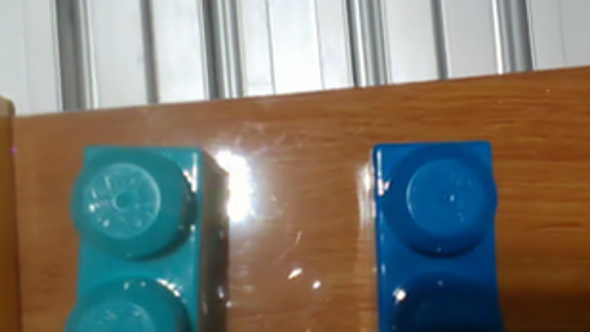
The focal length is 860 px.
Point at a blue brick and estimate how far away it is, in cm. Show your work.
Location: (436, 191)
Opposite edges: (379, 293), (498, 289)
Span in the image = √((498 − 379)² + (293 − 289)²) = 119 px
Real span ≈ 2.9 cm
Depth = focal length × real span ÷ span in the image = 860 × 2.9 ÷ 119 = 21.0 cm
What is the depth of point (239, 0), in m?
0.27
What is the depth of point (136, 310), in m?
0.20
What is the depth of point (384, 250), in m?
0.22
